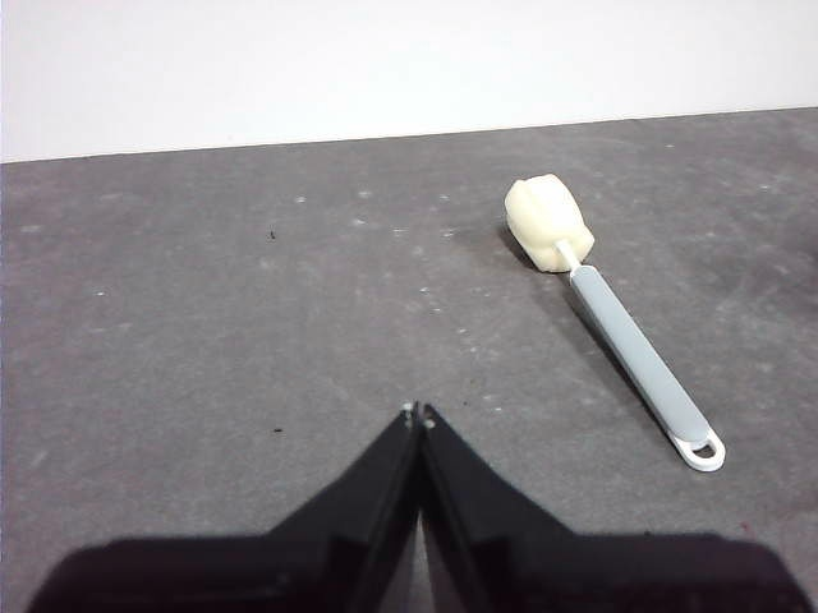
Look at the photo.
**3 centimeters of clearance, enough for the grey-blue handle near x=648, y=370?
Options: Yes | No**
Yes

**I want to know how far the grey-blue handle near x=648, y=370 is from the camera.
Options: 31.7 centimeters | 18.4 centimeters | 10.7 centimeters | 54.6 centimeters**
31.7 centimeters

